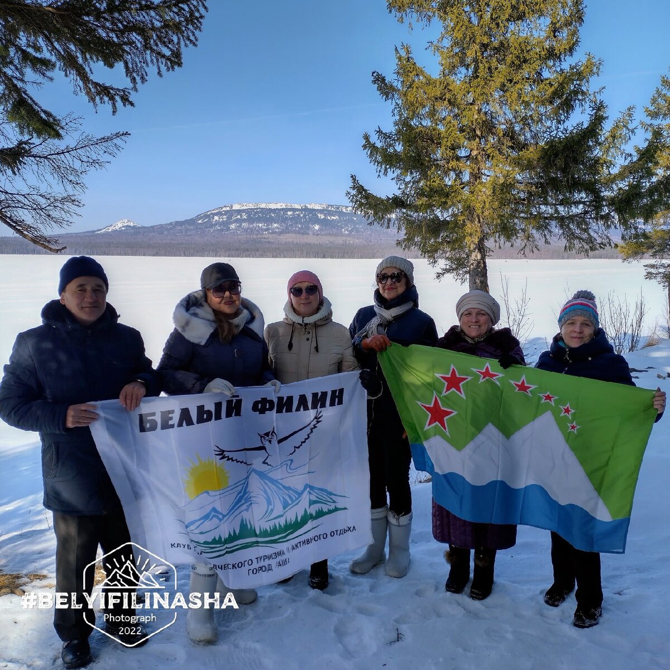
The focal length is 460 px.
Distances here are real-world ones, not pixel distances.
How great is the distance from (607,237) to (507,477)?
8947 mm

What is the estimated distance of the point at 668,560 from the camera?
3.52 meters

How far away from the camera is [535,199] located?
382 inches

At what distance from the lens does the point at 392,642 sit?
282 centimetres

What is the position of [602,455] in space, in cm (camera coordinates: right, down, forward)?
(168, 76, 287)

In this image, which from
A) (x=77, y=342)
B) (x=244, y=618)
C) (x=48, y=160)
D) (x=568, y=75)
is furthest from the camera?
(x=568, y=75)

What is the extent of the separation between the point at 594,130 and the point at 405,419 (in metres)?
8.57

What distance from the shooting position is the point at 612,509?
2.81 m

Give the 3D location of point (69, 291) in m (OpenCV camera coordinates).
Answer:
(-1.51, -0.25, 2.61)

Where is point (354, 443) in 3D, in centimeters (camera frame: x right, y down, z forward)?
(14, 78, 327)

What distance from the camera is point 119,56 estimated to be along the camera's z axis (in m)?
3.91

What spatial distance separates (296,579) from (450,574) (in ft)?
3.81

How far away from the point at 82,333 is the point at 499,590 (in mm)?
3246

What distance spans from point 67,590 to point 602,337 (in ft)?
11.9

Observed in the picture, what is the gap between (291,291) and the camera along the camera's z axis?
3.17 meters

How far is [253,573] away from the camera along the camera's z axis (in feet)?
9.64

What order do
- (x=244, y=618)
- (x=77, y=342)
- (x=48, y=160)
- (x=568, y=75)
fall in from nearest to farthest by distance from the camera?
(x=77, y=342), (x=244, y=618), (x=48, y=160), (x=568, y=75)

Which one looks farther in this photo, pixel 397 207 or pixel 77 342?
pixel 397 207

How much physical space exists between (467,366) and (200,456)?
6.03ft

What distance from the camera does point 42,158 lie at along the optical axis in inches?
153

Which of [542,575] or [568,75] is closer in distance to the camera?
[542,575]

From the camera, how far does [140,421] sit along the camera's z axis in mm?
2752

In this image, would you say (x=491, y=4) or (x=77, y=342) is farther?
(x=491, y=4)
